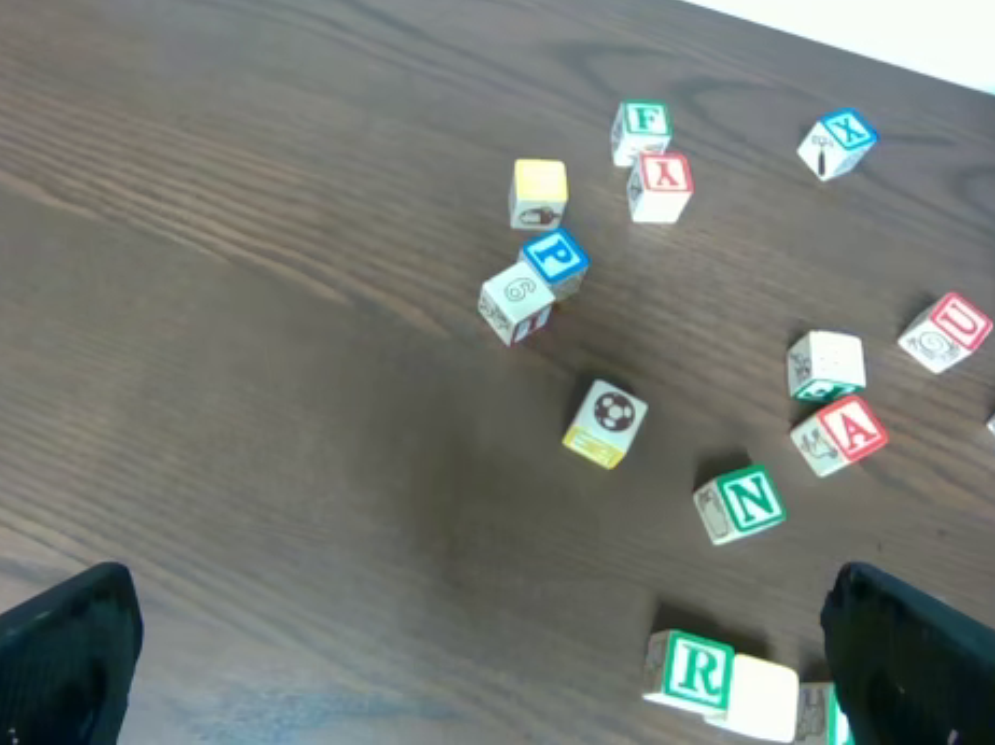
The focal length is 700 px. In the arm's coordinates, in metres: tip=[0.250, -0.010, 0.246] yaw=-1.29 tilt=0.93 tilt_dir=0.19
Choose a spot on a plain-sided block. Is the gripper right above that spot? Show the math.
Plain-sided block: at (823, 356)
Where the gripper would land: (410, 678)
Gap right in the picture ~ 0.217 m
Gap up in the picture ~ 0.161 m
Picture right, in the arm's axes = (cos(yaw), sin(yaw)) = (cos(-1.29), sin(-1.29)) = (0.277, -0.961)
Picture up, in the arm's axes = (-sin(yaw), cos(yaw)) = (0.961, 0.277)
Move = gap right * picture right + gap up * picture up = 0.217 * (0.277, -0.961) + 0.161 * (0.961, 0.277) = (0.215, -0.164) m
Target = tip + move = (0.250, -0.010) + (0.215, -0.164) = (0.465, -0.174) m
Length of the move = sqrt(0.215**2 + (-0.164)**2) = 0.270 m
Lined up (within 0.02 m)? 0.270 >= 0.02, so no
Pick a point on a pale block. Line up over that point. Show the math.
Pale block: at (517, 296)
Where the gripper would land: (410, 678)
Gap right in the picture ~ 0.048 m
Gap up in the picture ~ 0.189 m
Picture right, in the arm's axes = (cos(yaw), sin(yaw)) = (cos(-1.29), sin(-1.29)) = (0.277, -0.961)
Picture up, in the arm's axes = (-sin(yaw), cos(yaw)) = (0.961, 0.277)
Move = gap right * picture right + gap up * picture up = 0.048 * (0.277, -0.961) + 0.189 * (0.961, 0.277) = (0.195, 0.006) m
Target = tip + move = (0.250, -0.010) + (0.195, 0.006) = (0.445, -0.004) m
Length of the move = sqrt(0.195**2 + 0.006**2) = 0.195 m
Lined up before moving (within 0.02 m)? 0.195 >= 0.02, so no
